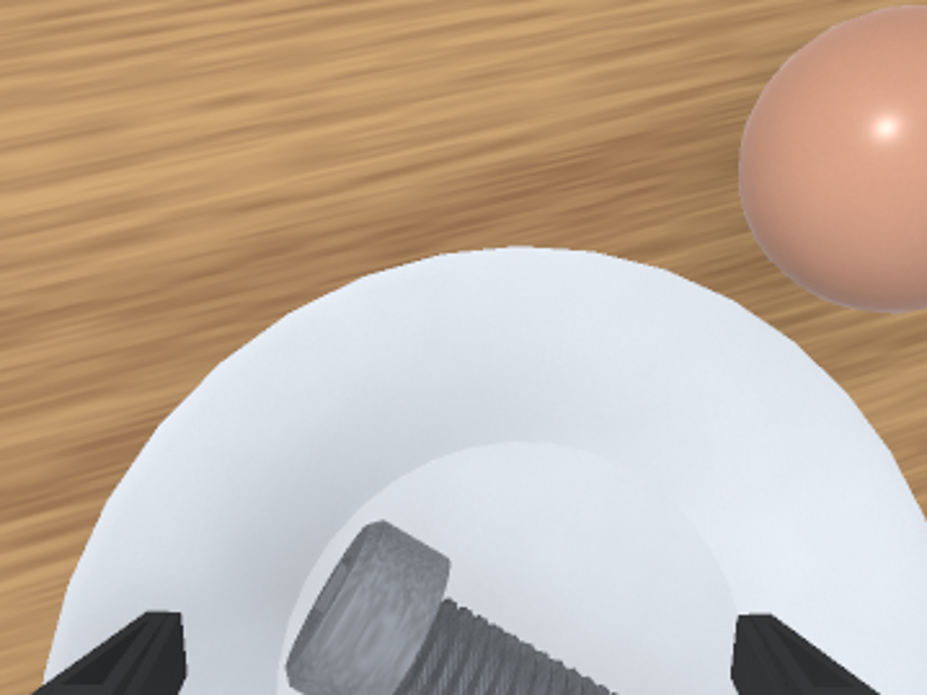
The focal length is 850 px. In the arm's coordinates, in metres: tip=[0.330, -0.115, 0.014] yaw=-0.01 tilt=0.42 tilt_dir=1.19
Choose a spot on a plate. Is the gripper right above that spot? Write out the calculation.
Plate: pixel (566, 528)
Spot straight below the gripper: (459, 642)
Error right in the image ~ 0.025 m
Error up in the image ~ 0.015 m
Image right, in the arm's axes = (cos(yaw), sin(yaw)) = (cos(-0.01), sin(-0.01)) = (1.000, -0.010)
Image up, in the arm's axes = (-sin(yaw), cos(yaw)) = (0.010, 1.000)
Move = error right * image right + error up * image up = 0.025 * (1.000, -0.010) + 0.015 * (0.010, 1.000) = (0.025, 0.015) m
Target = tip + move = (0.330, -0.115) + (0.025, 0.015) = (0.355, -0.100) m
Length of the move = sqrt(0.025**2 + 0.015**2) = 0.029 m
Lined up (within 0.02 m)? 0.029 >= 0.02, so no
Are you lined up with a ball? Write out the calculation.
Ball: pixel (907, 158)
Spot straight below the gripper: (459, 642)
Error right in the image ~ 0.068 m
Error up in the image ~ 0.080 m
Image right, in the arm's axes = (cos(yaw), sin(yaw)) = (cos(-0.01), sin(-0.01)) = (1.000, -0.010)
Image up, in the arm's axes = (-sin(yaw), cos(yaw)) = (0.010, 1.000)
Move = error right * image right + error up * image up = 0.068 * (1.000, -0.010) + 0.080 * (0.010, 1.000) = (0.069, 0.079) m
Target = tip + move = (0.330, -0.115) + (0.069, 0.079) = (0.399, -0.036) m
Length of the move = sqrt(0.069**2 + 0.079**2) = 0.105 m
Lined up (within 0.02 m)? 0.105 >= 0.02, so no
